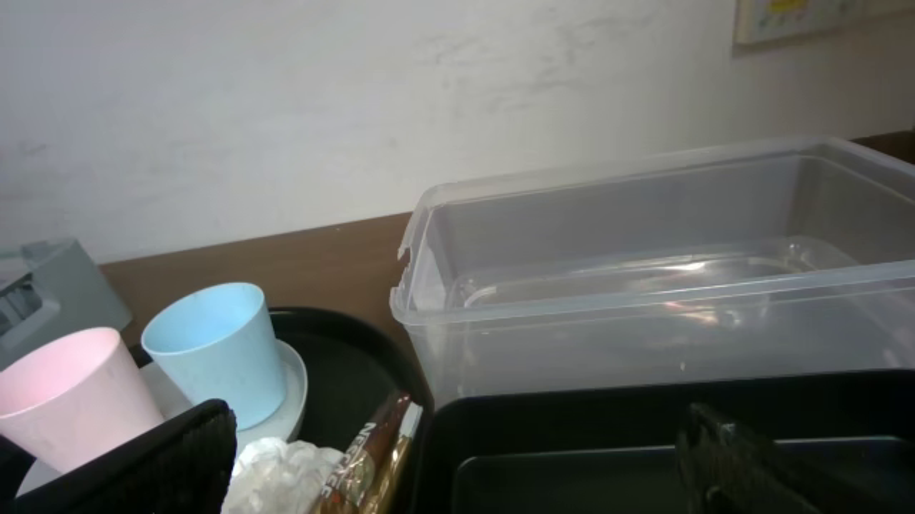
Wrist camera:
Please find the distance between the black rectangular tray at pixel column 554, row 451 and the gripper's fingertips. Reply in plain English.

The Euclidean distance from the gripper fingertips to the black rectangular tray at pixel column 554, row 451 is 20.4 cm.

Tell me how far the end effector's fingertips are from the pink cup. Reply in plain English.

The gap from the gripper tips to the pink cup is around 27.6 cm.

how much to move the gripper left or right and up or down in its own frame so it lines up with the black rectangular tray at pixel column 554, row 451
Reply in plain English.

To line the gripper up with the black rectangular tray at pixel column 554, row 451 in its own frame, it should move 5.9 cm to the right and 14.7 cm down.

